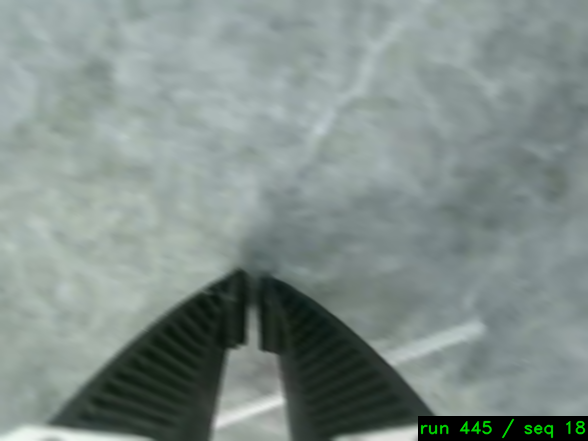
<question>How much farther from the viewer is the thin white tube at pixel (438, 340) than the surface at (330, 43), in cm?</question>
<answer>About 2.4 centimetres.</answer>
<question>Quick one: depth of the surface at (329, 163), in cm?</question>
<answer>It's about 11.3 centimetres away.</answer>
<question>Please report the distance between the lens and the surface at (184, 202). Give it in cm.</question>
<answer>The depth is 11.5 centimetres.</answer>
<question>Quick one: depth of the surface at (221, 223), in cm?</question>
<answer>It's about 11.7 centimetres away.</answer>
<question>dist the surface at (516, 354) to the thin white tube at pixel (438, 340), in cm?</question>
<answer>Somewhere around 2.1 centimetres.</answer>
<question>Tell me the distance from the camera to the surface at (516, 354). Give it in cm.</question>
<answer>About 12.9 centimetres.</answer>
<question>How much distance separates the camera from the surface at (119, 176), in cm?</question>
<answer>11.3 centimetres.</answer>
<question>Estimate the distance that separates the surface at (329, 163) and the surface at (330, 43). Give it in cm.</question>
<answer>Roughly 2.7 centimetres.</answer>
